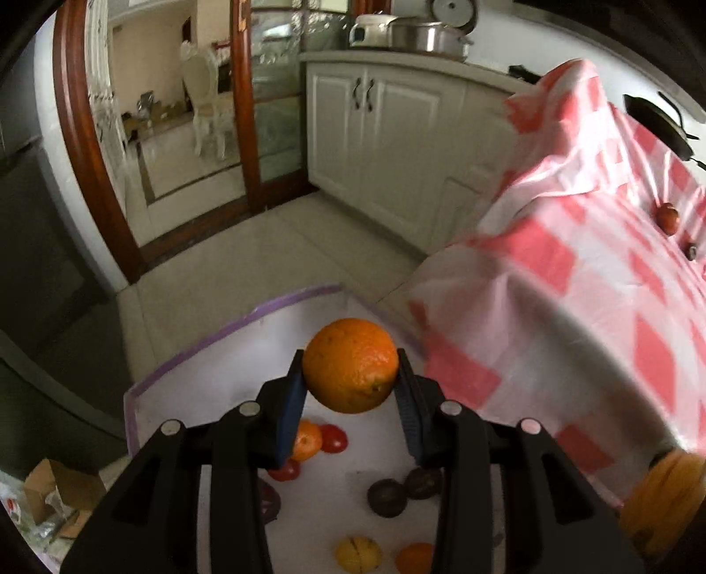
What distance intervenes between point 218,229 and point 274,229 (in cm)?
31.2

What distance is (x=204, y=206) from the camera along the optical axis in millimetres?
1396

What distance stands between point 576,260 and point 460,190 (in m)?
0.736

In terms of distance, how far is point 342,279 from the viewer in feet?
3.500

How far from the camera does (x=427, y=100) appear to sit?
2.166 ft

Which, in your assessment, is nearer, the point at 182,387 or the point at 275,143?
the point at 182,387

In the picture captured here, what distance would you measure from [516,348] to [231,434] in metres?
0.132

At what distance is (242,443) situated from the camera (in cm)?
6.3

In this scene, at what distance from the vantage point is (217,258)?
3.692 feet

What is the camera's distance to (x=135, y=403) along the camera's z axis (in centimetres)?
16.9

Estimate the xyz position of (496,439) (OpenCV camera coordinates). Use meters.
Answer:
(0.045, 0.047, 0.067)

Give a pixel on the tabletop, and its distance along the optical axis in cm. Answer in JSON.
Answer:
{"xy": [574, 309], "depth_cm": 10.0}

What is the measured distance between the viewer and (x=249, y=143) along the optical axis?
1.158 metres

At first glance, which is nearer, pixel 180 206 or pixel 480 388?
pixel 480 388

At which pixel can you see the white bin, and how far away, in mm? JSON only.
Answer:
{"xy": [185, 398], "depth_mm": 223}

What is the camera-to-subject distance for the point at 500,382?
127 mm

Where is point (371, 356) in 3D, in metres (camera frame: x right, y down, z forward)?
(0.007, 0.025, 0.102)

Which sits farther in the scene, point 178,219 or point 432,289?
point 178,219

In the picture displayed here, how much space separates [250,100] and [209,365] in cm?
128.2
